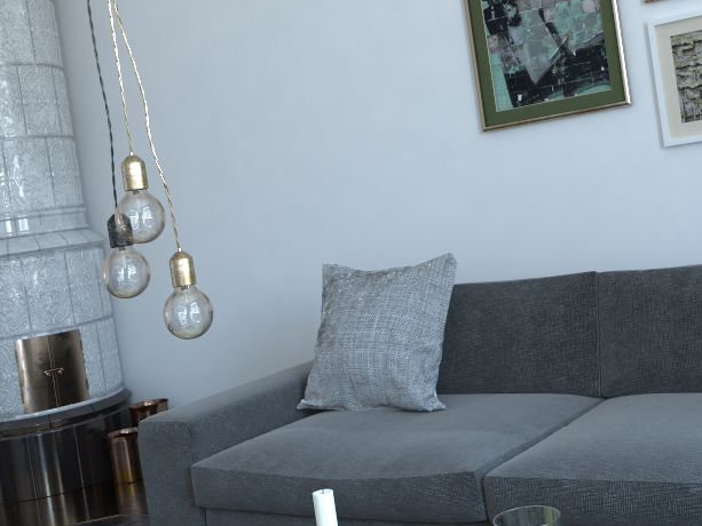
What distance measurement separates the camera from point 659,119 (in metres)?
3.17

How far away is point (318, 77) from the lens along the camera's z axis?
13.0ft

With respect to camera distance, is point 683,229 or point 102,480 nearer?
point 683,229

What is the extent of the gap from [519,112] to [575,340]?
2.89 ft

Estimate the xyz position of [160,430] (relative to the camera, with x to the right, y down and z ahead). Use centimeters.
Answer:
(-55, 49, 301)

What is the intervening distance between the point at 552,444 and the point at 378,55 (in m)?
1.86

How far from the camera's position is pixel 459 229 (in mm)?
3664

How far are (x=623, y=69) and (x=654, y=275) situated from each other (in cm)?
73

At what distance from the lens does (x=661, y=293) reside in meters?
2.84

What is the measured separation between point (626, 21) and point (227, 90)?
1766 millimetres

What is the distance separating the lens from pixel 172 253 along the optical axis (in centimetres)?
456

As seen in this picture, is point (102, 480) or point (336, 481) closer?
point (336, 481)

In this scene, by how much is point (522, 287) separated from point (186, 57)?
6.53ft

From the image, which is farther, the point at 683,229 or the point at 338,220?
the point at 338,220

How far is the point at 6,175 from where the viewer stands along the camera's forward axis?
172 inches

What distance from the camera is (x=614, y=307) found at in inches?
116

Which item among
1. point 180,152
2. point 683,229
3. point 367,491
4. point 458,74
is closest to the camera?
point 367,491

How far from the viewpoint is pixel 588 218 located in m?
3.36

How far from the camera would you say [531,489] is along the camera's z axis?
7.45ft

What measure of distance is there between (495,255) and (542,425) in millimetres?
1002

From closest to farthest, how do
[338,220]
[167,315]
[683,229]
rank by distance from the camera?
[167,315] → [683,229] → [338,220]

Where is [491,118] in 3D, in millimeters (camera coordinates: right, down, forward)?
(497, -511, 3512)

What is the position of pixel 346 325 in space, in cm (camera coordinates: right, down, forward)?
(-1, 19, 318)
